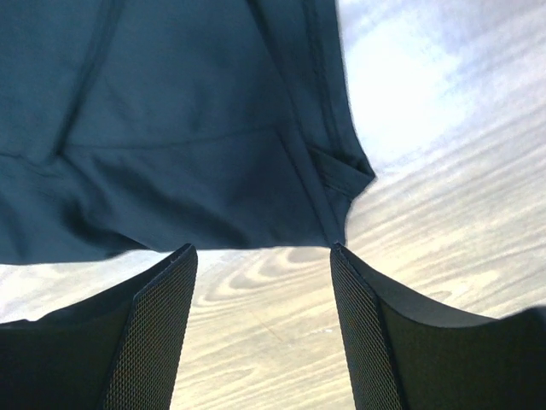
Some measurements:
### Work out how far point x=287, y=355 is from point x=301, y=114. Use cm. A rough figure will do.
17 cm

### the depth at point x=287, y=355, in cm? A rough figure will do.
24 cm

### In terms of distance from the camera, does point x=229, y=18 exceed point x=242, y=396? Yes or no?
No

